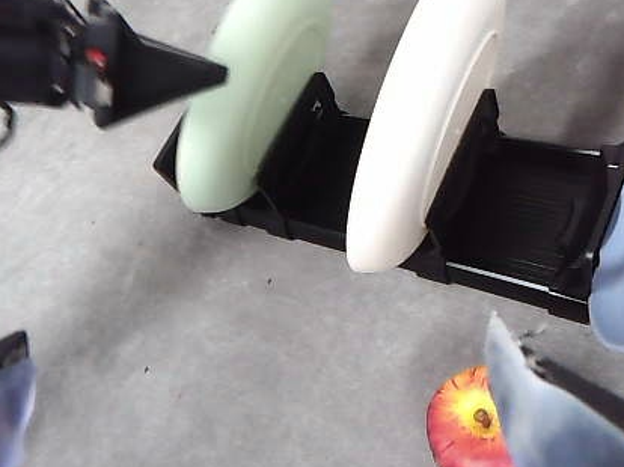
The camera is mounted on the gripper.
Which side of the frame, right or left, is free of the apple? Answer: Left.
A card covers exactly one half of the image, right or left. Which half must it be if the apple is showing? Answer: Left.
